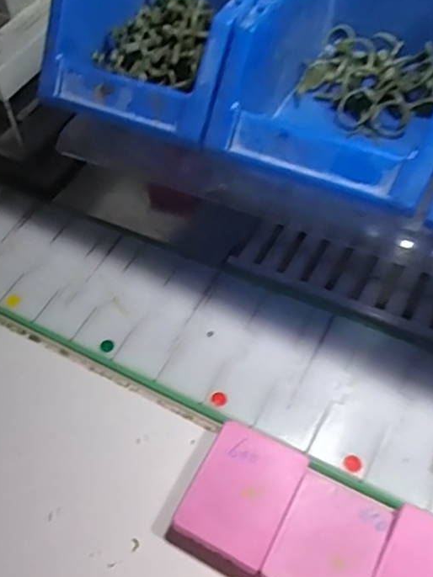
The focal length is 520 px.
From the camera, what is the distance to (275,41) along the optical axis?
1.087 feet

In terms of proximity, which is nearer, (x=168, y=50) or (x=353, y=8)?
(x=168, y=50)

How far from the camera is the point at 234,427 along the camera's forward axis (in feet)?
1.10

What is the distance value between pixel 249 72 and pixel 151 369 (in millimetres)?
201

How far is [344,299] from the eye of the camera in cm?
42.4

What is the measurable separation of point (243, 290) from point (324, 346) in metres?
0.08

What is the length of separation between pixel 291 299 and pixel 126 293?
0.13m

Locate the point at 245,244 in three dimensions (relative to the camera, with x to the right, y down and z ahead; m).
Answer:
(0.023, -0.036, 0.460)

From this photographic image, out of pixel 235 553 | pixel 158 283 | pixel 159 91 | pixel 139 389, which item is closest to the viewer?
pixel 235 553

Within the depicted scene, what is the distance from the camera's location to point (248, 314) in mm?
405

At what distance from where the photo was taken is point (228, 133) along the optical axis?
313mm

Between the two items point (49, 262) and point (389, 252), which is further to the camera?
point (49, 262)

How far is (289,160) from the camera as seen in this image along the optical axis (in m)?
0.31

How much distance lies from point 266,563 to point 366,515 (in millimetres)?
66

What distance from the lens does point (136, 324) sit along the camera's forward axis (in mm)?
400

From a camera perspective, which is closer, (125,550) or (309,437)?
(125,550)

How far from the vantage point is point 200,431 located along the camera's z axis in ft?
1.17

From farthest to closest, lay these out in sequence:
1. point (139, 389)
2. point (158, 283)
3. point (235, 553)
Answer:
point (158, 283) → point (139, 389) → point (235, 553)

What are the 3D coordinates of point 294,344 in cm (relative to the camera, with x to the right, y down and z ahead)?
(5.6, 4.2, 38.9)

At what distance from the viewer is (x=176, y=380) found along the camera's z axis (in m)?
0.37

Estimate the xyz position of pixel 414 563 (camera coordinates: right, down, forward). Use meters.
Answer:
(0.110, 0.154, 0.289)

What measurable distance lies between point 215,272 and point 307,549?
8.81 inches

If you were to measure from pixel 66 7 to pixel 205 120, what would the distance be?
11.9cm
